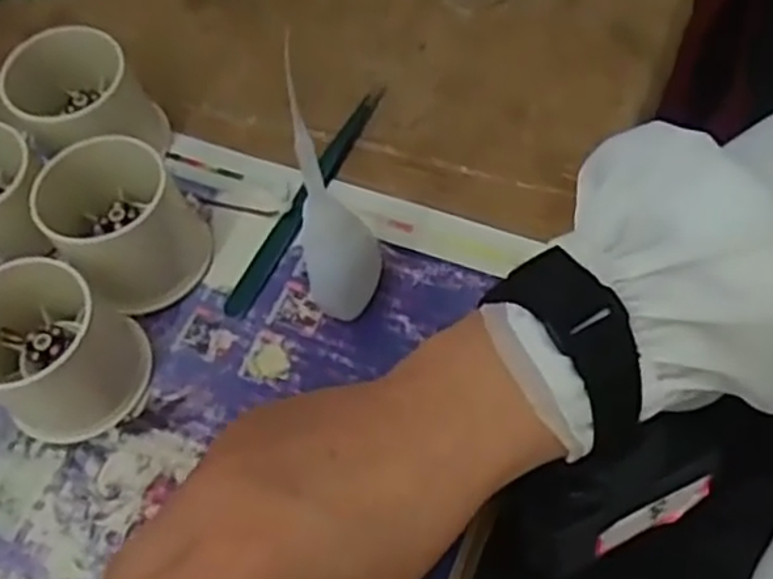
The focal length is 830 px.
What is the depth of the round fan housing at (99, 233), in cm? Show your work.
Edge pixels: (65, 148), (178, 300)
True size across the view ≈ 7.8 cm
Size in the image = √((178 − 65)² + (300 − 148)²) = 189 px
Depth = focal length × true size / size in the image = 830 × 7.8 / 189 = 34.3 cm
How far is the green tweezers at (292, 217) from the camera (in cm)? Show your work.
Edge pixels: (378, 89), (230, 316)
True size across the view ≈ 11.9 cm
Size in the image = √((378 − 230)² + (316 − 89)²) = 271 px
Depth = focal length × true size / size in the image = 830 × 11.9 / 271 = 36.4 cm
